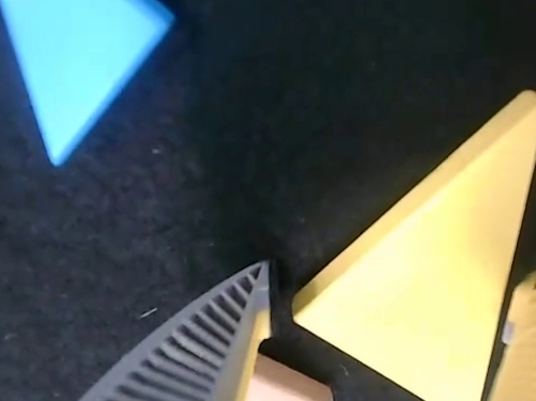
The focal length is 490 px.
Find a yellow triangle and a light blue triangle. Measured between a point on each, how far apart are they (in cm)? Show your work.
Yellow triangle: at (429, 303), depth ≈ 10.9 cm
Light blue triangle: at (70, 31), depth ≈ 7.1 cm
Difference across the image ≈ 7.8 cm
Depth difference = 10.9 − 7.1 = 3.8 cm
Distance = √(difference across the image² + depth difference²) = √(7.8² + 3.8²) = 8.7 cm
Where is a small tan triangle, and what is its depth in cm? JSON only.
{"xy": [279, 395], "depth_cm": 12.0}
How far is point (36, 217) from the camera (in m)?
0.093
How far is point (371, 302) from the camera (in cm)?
10.8
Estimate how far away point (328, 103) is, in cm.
8.6
